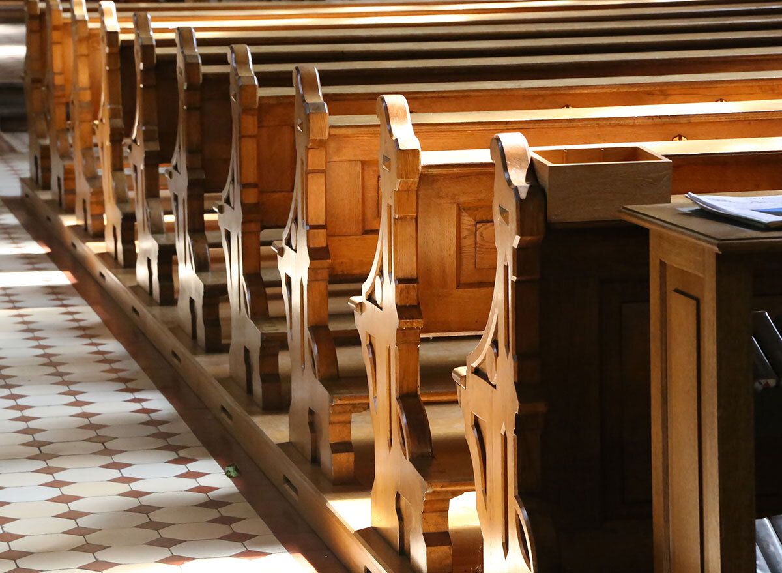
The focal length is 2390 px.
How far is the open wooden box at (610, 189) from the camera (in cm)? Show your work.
Opposite edges: (536, 177), (672, 171)
Physical size: about 26.0 cm
Apparent size = sqrt((672 - 536)^2 + (177 - 171)^2) = 136 px
Distance from the camera = focal length * physical size / apparent size = 2390 * 26.0 / 136 = 456.9 cm
